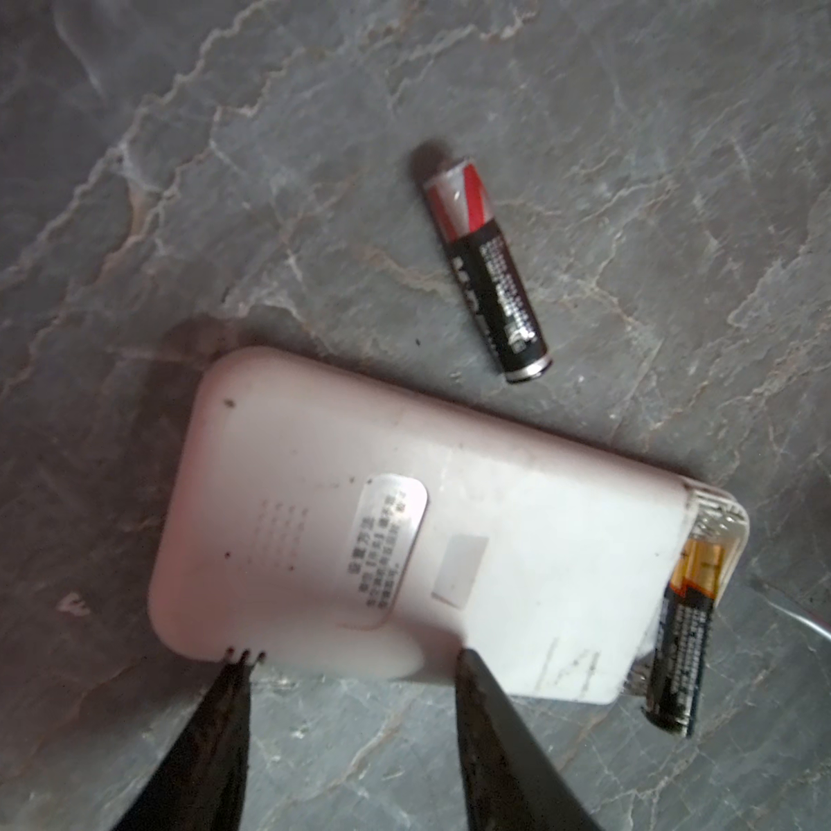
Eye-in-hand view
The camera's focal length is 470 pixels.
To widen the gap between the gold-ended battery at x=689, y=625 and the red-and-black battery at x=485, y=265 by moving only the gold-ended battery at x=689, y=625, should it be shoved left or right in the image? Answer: right
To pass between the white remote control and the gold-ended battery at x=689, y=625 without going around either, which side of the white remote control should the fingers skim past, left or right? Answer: right
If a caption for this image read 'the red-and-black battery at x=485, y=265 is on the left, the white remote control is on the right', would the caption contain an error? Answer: yes
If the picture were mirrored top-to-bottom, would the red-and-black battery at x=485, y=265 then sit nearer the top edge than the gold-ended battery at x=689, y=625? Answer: no
